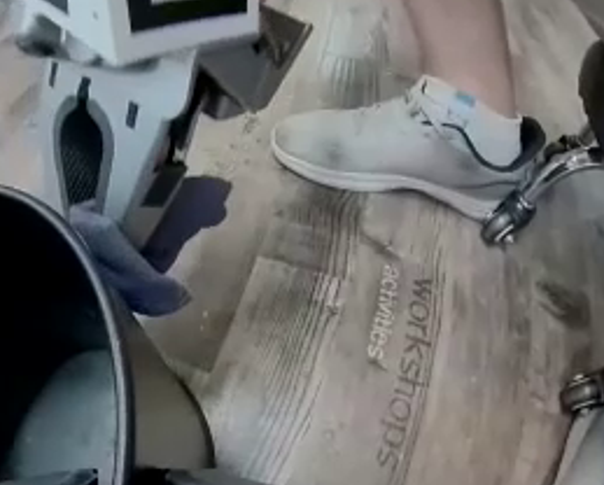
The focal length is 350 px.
1. How far from the camera would you say the surface at (425,115) is in mm? Tell me briefly.
Somewhere near 401 mm.
2. Could you estimate how much farther the surface at (388,262) is from the camera than the surface at (225,106) in mm? Tell me briefly.
Roughly 235 mm farther from the camera.
3. Which object has the greater depth, the surface at (299,166) or the surface at (141,245)? Answer in a sentence.
The surface at (299,166) is further away.
